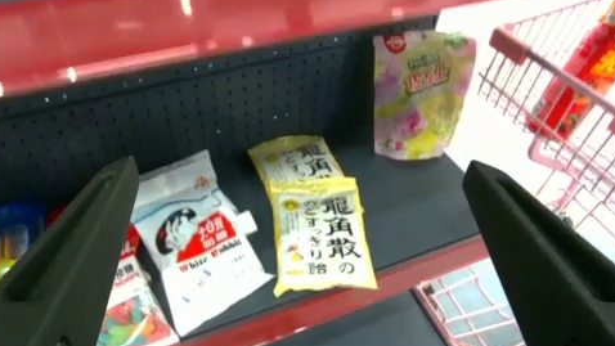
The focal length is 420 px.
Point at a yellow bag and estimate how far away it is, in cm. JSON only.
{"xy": [322, 251], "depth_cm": 55.9}
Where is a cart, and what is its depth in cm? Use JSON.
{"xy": [614, 166], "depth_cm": 52.4}
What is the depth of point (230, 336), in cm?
51.8
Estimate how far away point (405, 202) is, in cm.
65.0
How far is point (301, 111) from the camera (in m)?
0.704
